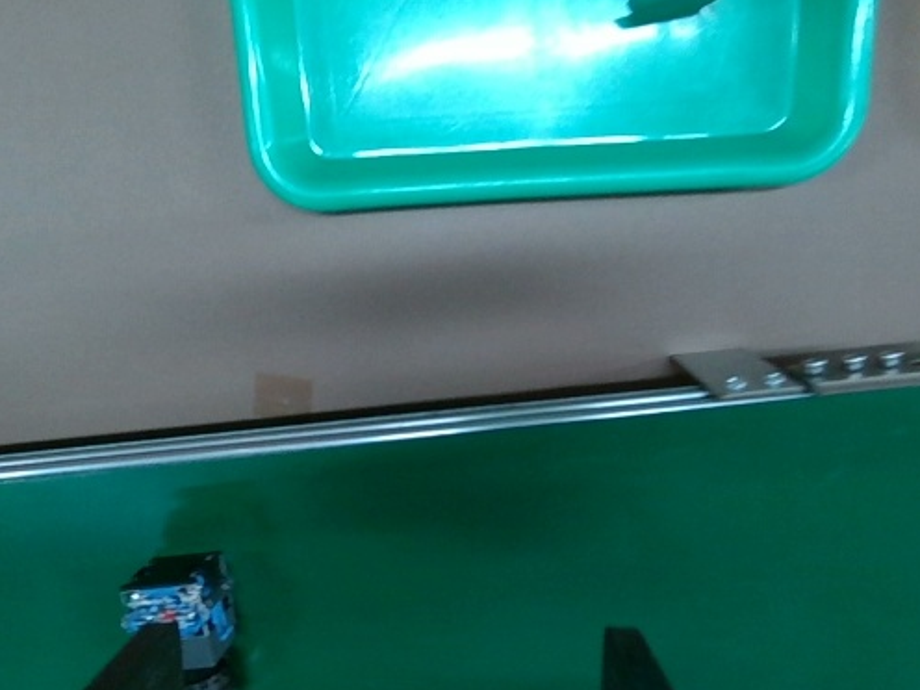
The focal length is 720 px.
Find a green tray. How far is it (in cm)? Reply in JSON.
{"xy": [464, 67], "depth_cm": 30.9}
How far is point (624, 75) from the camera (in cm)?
30.6
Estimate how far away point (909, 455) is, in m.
0.28
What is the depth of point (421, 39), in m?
0.31
